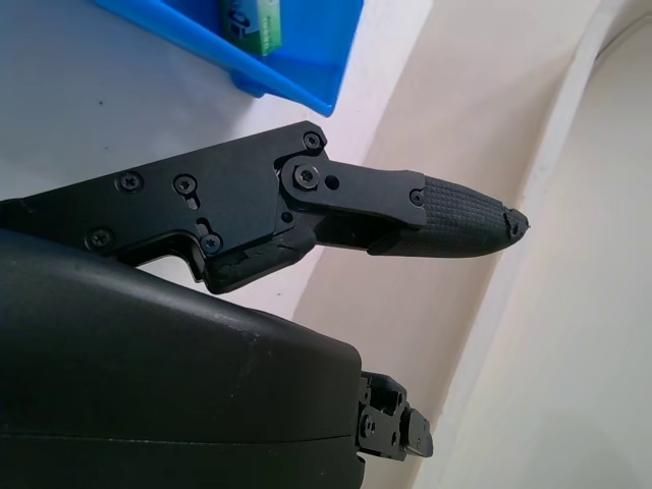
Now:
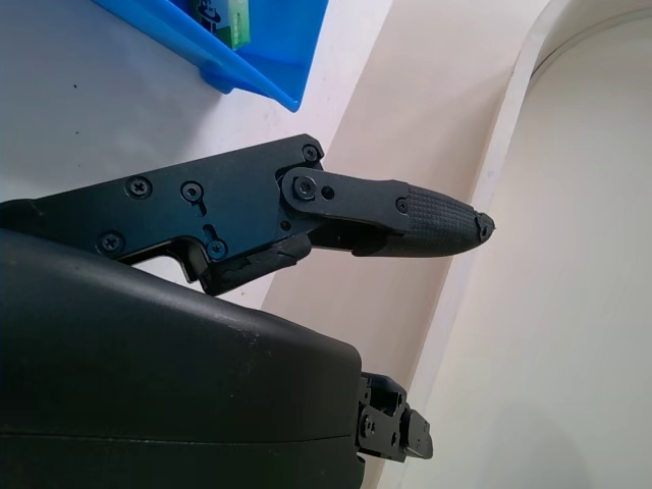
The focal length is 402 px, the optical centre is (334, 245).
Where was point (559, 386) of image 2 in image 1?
[619, 401]
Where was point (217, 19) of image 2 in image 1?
[246, 24]
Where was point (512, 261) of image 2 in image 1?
[568, 263]
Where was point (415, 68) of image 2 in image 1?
[463, 57]
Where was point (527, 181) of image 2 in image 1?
[587, 176]
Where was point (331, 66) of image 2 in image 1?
[372, 60]
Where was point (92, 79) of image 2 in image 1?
[122, 94]
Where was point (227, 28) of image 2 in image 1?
[257, 32]
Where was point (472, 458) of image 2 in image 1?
[518, 471]
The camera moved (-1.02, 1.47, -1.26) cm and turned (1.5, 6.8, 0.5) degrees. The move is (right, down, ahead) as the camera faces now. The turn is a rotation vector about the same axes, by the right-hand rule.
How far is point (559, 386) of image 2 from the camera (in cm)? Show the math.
In image 1: (619, 401)
Lens distortion: small
Without the rotation = (619, 401) rotated by (-1.5, -6.8, -0.5) degrees = (556, 399)
Disparity in y = 399 - 386 = 13 px
Pixels from centre = 399 - 245 = 154 px
Depth = (focal length × move down - pixels from centre × move ahead) / disparity = (402 × 1.47 - 154 × (-1.26)) / 13 = (590.94 - (-194.04)) / 13 = 784.98 / 13 = 60.4 cm
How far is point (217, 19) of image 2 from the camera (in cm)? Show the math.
In image 1: (246, 24)
Lens distortion: small
Without the rotation = (246, 24) rotated by (-1.5, -6.8, -0.5) degrees = (194, 31)
Disparity in x = 194 - 217 = -23 px
Pixels from centre = 194 - 334 = -140 px
Depth = (focal length × move right - pixels from centre × move ahead) / disparity = (402 × (-1.02) - (-140) × (-1.26)) / (-23) = (-410.04 - 176.4) / (-23) = -586.44 / (-23) = 25.5 cm
